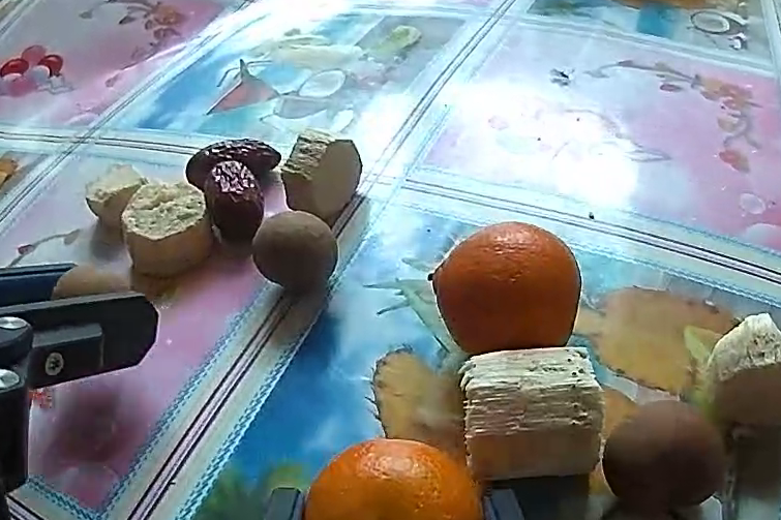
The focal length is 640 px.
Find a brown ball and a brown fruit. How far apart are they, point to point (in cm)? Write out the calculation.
Brown ball: at (293, 251), depth: about 16.8 cm
Brown fruit: at (230, 185), depth: about 19.0 cm
Offset across the image: about 3.4 cm
Depth offset = 19.0 - 16.8 = 2.2 cm
Straight-line distance = sqrt(offset across the image^2 + depth offset^2) = sqrt(3.4^2 + 2.2^2) = 4.0 cm
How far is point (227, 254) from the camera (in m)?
0.194
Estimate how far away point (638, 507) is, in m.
0.124
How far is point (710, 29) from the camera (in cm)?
26.6
